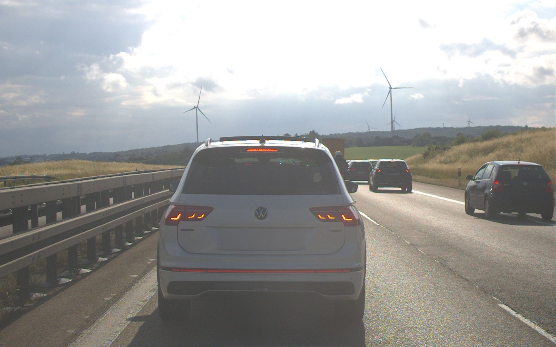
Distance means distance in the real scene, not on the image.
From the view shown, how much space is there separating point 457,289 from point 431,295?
63cm

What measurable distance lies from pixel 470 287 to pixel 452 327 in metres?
2.73

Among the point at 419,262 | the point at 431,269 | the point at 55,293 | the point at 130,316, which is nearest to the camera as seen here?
the point at 130,316

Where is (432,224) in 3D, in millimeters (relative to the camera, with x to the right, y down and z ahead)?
(3423, 1191, 21683)

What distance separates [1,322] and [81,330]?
40.8 inches

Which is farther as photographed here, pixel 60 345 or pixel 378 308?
pixel 378 308

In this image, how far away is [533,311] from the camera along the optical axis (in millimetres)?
9664

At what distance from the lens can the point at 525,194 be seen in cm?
2361

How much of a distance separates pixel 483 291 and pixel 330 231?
374cm

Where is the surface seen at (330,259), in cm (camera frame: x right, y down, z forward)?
(44, 72, 796)

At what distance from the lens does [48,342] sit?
8148mm

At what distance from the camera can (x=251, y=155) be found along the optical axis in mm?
8305

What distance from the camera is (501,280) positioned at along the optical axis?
12116 millimetres

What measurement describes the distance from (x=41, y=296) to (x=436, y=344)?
477 centimetres

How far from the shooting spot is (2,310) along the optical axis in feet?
30.7

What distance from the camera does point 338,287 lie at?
792 cm

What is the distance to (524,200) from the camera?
77.0 ft

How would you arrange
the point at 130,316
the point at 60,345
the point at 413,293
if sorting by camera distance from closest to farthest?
the point at 60,345 < the point at 130,316 < the point at 413,293

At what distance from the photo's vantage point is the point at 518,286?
1146 cm

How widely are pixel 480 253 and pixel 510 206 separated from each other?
855 cm

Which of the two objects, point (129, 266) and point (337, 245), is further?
point (129, 266)

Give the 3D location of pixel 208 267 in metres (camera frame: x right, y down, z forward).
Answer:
(-0.54, 0.78, 7.91)
